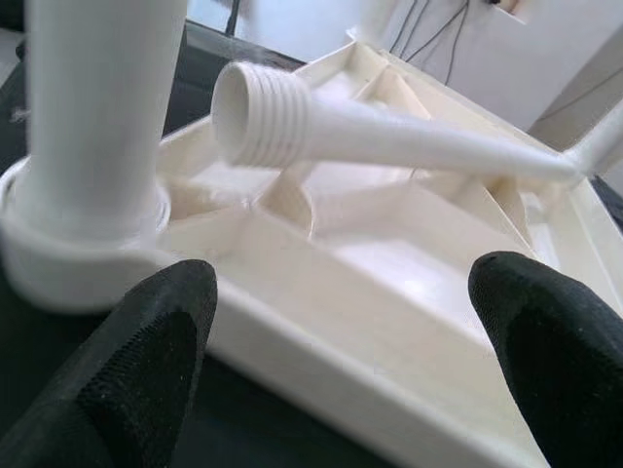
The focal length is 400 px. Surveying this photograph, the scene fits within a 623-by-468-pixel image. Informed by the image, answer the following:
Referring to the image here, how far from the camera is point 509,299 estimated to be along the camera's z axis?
82mm

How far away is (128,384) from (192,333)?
0.065ft

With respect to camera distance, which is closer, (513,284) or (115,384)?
(115,384)

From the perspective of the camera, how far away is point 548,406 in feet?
0.231

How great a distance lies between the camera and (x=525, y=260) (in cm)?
8.7

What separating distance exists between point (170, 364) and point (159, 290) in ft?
0.047

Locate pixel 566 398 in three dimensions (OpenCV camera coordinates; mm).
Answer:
(43, 28, 66)

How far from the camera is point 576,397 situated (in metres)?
0.063

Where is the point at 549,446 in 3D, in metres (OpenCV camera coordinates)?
(0.043, 0.039, 0.071)

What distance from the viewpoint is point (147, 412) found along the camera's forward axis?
0.206 ft

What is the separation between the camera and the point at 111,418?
0.056 metres

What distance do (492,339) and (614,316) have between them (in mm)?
30

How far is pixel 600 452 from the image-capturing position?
61mm

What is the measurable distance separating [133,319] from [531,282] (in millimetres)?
75

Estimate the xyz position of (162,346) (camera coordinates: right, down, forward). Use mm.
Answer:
(-26, 20, 68)

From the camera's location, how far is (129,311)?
0.232 feet

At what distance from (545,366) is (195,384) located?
0.071 metres

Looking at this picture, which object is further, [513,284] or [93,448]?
[513,284]

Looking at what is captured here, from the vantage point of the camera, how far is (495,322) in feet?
0.288
